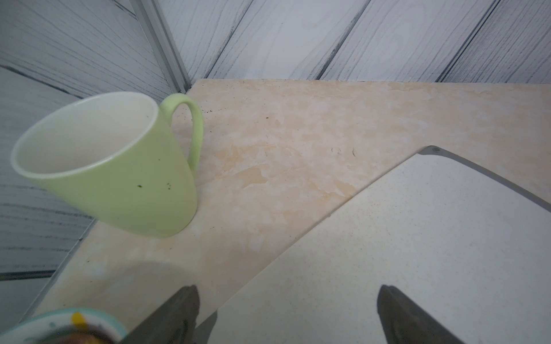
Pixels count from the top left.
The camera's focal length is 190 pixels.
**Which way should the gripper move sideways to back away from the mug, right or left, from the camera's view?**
right

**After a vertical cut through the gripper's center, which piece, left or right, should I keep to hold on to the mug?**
left

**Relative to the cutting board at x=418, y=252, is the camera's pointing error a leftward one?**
yes

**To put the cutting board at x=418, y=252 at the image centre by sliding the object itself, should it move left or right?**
left

